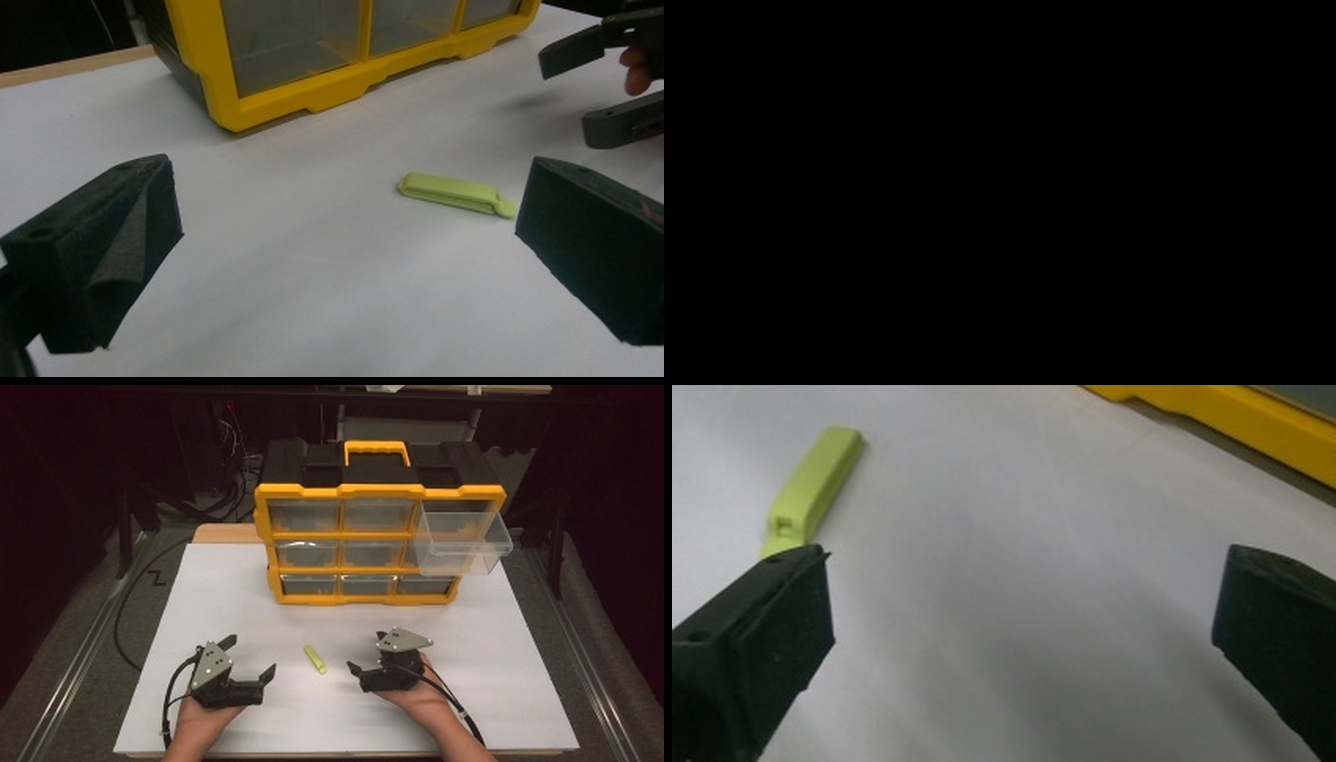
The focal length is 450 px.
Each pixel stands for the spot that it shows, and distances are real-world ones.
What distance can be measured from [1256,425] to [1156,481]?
4.1 centimetres

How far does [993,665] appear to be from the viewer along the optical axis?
0.426ft

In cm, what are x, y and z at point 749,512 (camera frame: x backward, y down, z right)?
(-15.6, -2.2, -9.1)

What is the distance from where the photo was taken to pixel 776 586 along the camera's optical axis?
72 millimetres

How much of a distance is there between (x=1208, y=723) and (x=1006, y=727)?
5.5cm

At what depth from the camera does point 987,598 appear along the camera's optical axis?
143mm

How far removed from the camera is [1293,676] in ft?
0.265

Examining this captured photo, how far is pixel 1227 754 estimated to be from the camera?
0.395ft

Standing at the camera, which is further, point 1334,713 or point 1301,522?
point 1301,522

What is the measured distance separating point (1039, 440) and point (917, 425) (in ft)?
0.174

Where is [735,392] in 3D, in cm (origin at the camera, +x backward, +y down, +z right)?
(-19.6, -8.3, -12.3)

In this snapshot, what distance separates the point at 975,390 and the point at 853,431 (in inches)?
2.59

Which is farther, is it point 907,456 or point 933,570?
point 907,456

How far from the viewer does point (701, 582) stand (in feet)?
0.453

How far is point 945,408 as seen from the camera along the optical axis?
199 millimetres

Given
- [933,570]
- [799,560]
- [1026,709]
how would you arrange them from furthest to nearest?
1. [933,570]
2. [1026,709]
3. [799,560]

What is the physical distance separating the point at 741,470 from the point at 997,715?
0.135 meters

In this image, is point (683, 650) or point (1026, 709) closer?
point (683, 650)

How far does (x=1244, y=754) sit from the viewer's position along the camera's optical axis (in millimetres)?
121

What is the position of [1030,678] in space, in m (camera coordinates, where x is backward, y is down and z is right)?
(-0.129, 0.029, 0.007)

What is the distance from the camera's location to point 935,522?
6.29 inches

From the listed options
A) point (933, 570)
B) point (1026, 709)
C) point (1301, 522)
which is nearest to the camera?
point (1026, 709)
